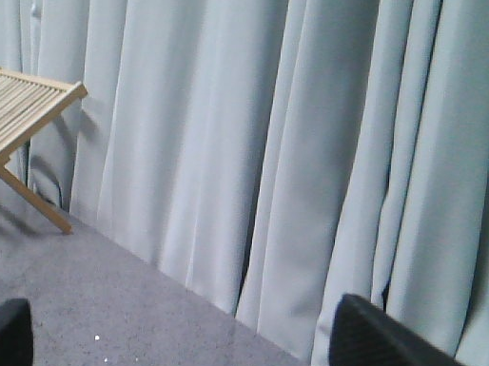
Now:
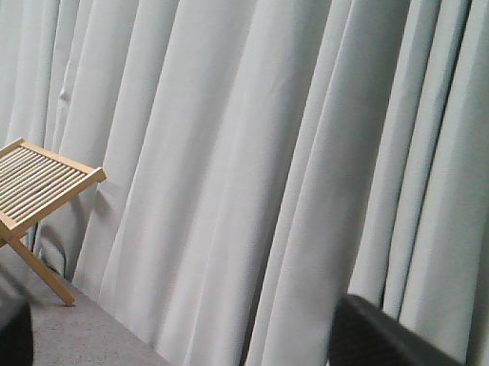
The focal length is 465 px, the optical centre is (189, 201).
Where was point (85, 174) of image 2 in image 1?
[65, 91]
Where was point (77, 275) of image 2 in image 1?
[73, 203]
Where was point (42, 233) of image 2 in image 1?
[33, 165]
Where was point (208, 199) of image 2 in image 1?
[198, 105]
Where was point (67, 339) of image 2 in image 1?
[66, 263]
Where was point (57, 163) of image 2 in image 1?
[36, 84]
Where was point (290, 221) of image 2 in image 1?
[286, 114]
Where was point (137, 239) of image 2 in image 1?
[128, 157]
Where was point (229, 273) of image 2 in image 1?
[225, 179]
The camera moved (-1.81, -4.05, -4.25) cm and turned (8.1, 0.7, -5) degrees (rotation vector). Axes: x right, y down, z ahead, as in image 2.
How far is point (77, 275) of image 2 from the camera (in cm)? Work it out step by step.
In image 1: (73, 203)
Lens distortion: small
With the camera's turn undone = (73, 203) rotated by (-8.1, -0.7, 5) degrees = (63, 259)
Disparity in y = 259 - 275 = -16 px
Pixels from centre = 259 - 201 = 58 px
Depth = (focal length × move down - pixels from centre × move ahead) / disparity = (465 × (-4.05) - 58 × (-4.25)) / (-16) = (-1883.25 - (-246.5)) / (-16) = -1636.75 / (-16) = 102.3 cm
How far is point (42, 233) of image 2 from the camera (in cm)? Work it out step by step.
In image 1: (33, 165)
Lens distortion: small
With the camera's turn undone = (33, 165) rotated by (-8.1, -0.7, 5) degrees = (28, 217)
Disparity in y = 217 - 233 = -16 px
Pixels from centre = 217 - 201 = 16 px
Depth = (focal length × move down - pixels from centre × move ahead) / disparity = (465 × (-4.05) - 16 × (-4.25)) / (-16) = (-1883.25 - (-68)) / (-16) = -1815.25 / (-16) = 113.5 cm
